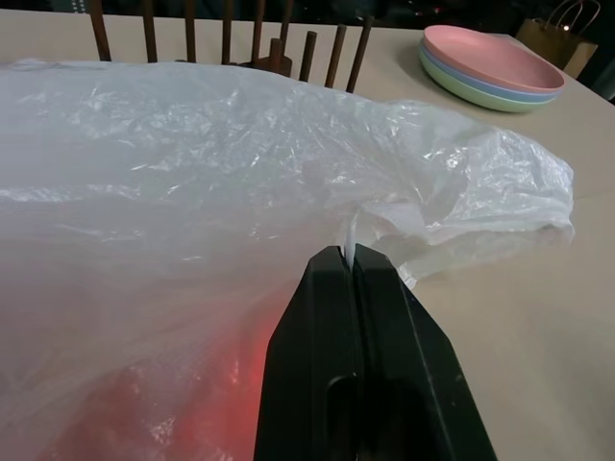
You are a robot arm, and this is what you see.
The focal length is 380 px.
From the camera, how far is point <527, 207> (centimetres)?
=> Its depth is about 12.8 cm.
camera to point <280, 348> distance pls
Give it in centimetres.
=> Maybe 6.2 cm.
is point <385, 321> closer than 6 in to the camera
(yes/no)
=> yes
